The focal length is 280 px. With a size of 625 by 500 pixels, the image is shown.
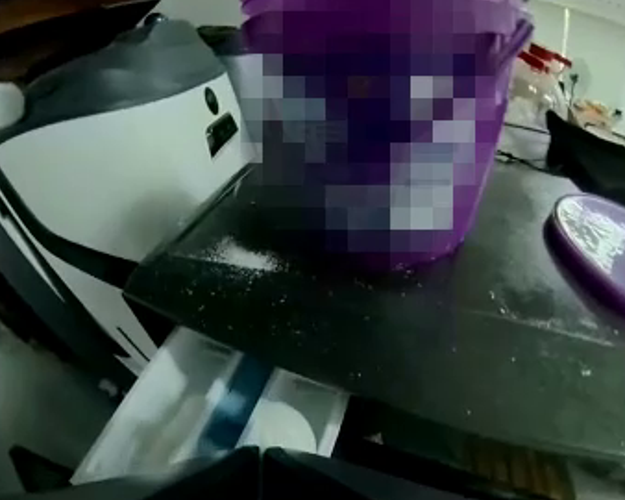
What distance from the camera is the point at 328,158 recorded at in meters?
0.155

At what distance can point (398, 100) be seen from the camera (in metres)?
0.122

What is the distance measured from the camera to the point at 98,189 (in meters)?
0.347

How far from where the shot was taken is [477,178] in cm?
16.2

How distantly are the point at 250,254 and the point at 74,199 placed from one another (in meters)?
0.347

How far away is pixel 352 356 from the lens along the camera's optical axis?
137 millimetres

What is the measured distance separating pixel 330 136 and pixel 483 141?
8.2 cm

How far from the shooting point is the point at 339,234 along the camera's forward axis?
18.8 cm

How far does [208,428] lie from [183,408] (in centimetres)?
5.7

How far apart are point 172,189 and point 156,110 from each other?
0.122 meters

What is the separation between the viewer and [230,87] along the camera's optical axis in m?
0.598

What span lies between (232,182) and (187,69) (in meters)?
0.277

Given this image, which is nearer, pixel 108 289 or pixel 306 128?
pixel 306 128

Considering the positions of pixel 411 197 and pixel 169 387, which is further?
pixel 169 387

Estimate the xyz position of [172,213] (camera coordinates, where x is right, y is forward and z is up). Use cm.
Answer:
(-22.1, 42.2, 6.5)

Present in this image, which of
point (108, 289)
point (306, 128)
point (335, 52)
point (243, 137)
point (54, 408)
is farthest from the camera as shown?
point (54, 408)

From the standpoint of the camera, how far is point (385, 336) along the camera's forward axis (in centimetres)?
14.6

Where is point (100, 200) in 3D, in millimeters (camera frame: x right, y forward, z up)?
(-312, 356, 88)

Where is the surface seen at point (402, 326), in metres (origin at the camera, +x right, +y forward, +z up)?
(0.050, 0.150, -0.041)

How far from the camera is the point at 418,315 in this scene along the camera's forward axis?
15.4 centimetres

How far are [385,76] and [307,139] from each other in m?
0.054

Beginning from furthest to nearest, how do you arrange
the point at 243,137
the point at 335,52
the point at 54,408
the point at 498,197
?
the point at 54,408 > the point at 243,137 > the point at 498,197 > the point at 335,52

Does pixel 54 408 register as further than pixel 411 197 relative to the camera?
Yes
